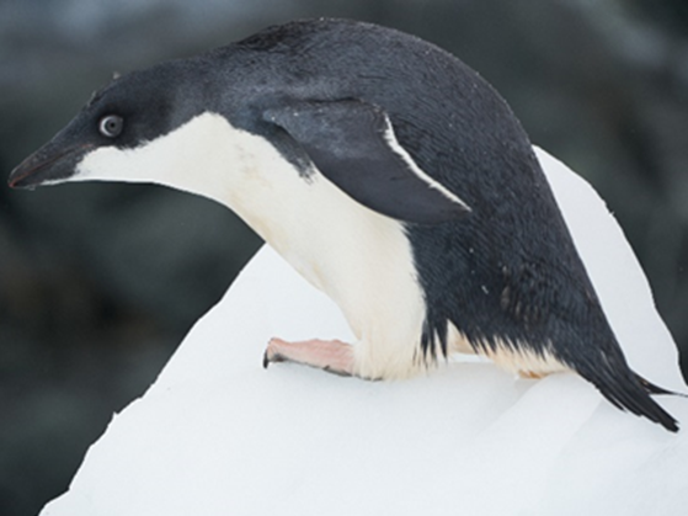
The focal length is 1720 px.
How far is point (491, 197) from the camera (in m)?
1.391
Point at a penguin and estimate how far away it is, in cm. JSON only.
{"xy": [368, 196], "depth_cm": 130.2}
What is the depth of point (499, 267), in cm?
140.2
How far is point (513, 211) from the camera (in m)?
1.399
